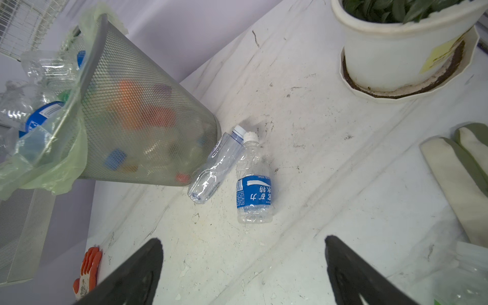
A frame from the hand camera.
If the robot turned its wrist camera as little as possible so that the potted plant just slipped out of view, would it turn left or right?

left

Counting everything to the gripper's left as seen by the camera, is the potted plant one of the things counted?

no

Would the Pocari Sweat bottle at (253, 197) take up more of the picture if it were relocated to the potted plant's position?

yes

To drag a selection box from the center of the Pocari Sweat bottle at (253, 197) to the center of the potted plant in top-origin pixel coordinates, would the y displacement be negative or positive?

negative

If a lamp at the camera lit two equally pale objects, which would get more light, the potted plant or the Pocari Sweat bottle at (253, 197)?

the potted plant

